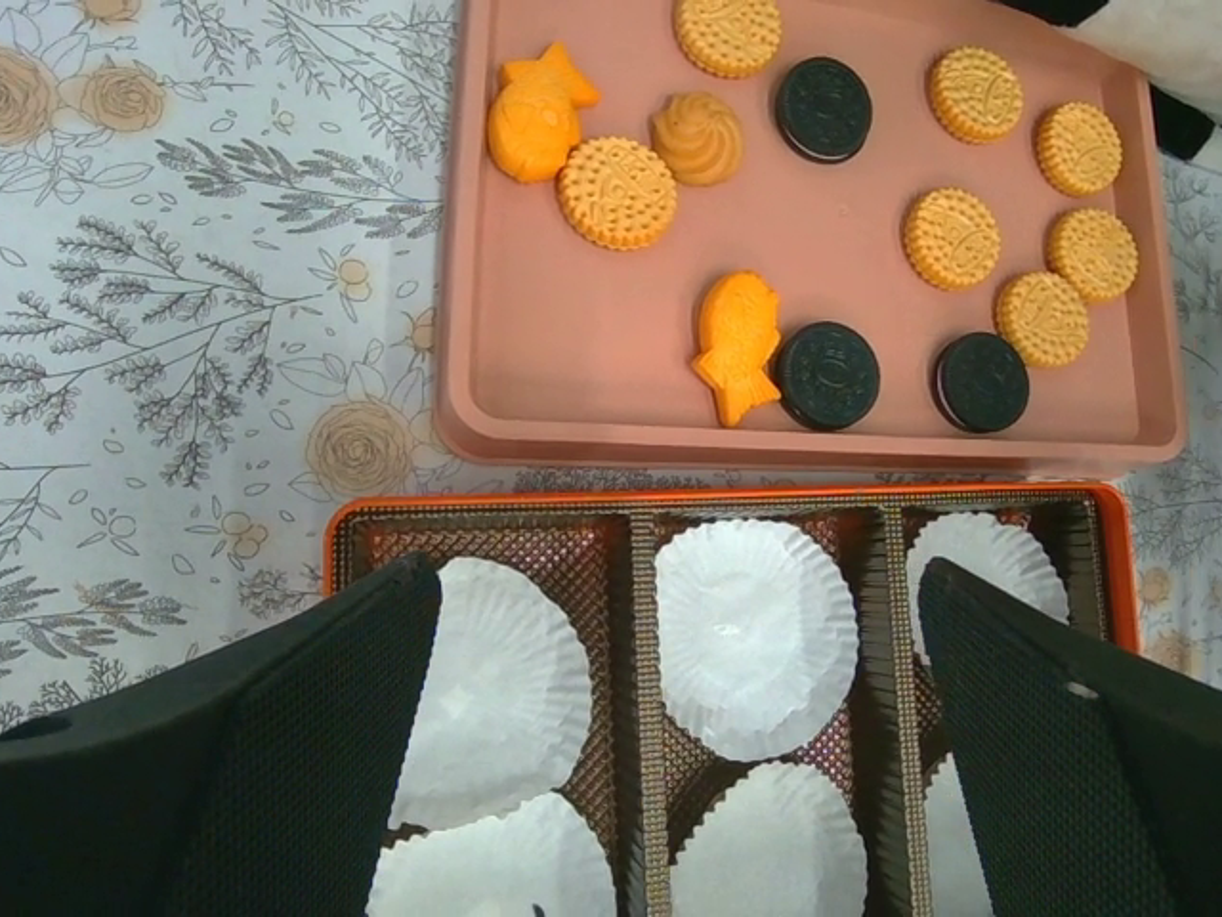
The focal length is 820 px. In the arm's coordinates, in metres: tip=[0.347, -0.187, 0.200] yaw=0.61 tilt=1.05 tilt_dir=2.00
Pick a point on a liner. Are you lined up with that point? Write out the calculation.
Liner: pixel (579, 539)
Spot straight below the gripper: (545, 583)
Gap right in the picture: about 0.013 m
Gap up in the picture: about 0.017 m
Picture right, in the arm's axes = (cos(yaw), sin(yaw)) = (cos(0.61), sin(0.61)) = (0.820, 0.573)
Picture up, in the arm's axes = (-sin(yaw), cos(yaw)) = (-0.573, 0.820)
Move = gap right * picture right + gap up * picture up = 0.013 * (0.820, 0.573) + 0.017 * (-0.573, 0.820) = (0.001, 0.021) m
New position = tip + move = (0.347, -0.187) + (0.001, 0.021) = (0.348, -0.166) m
Length of the move = sqrt(0.001^2 + 0.021^2) = 0.021 m
Lined up (within 0.02 m)? 0.021 >= 0.02, so no
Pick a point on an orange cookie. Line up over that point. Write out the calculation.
Orange cookie: pixel (1041, 314)
Spot straight below the gripper: (545, 583)
Gap right in the picture: about 0.227 m
Gap up in the picture: about 0.127 m
Picture right, in the arm's axes = (cos(yaw), sin(yaw)) = (cos(0.61), sin(0.61)) = (0.820, 0.573)
Picture up, in the arm's axes = (-sin(yaw), cos(yaw)) = (-0.573, 0.820)
Move = gap right * picture right + gap up * picture up = 0.227 * (0.820, 0.573) + 0.127 * (-0.573, 0.820) = (0.113, 0.234) m
New position = tip + move = (0.347, -0.187) + (0.113, 0.234) = (0.460, 0.047) m
Length of the move = sqrt(0.113^2 + 0.234^2) = 0.260 m
Already lined up (within 0.02 m)? 0.260 >= 0.02, so no
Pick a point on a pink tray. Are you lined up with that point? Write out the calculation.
Pink tray: pixel (573, 390)
Spot straight below the gripper: (545, 583)
Gap right in the picture: about 0.008 m
Gap up in the picture: about 0.076 m
Picture right, in the arm's axes = (cos(yaw), sin(yaw)) = (cos(0.61), sin(0.61)) = (0.820, 0.573)
Picture up, in the arm's axes = (-sin(yaw), cos(yaw)) = (-0.573, 0.820)
Move = gap right * picture right + gap up * picture up = 0.008 * (0.820, 0.573) + 0.076 * (-0.573, 0.820) = (-0.037, 0.067) m
New position = tip + move = (0.347, -0.187) + (-0.037, 0.067) = (0.310, -0.120) m
Length of the move = sqrt((-0.037)^2 + 0.067^2) = 0.077 m
Lined up (within 0.02 m)? 0.077 >= 0.02, so no
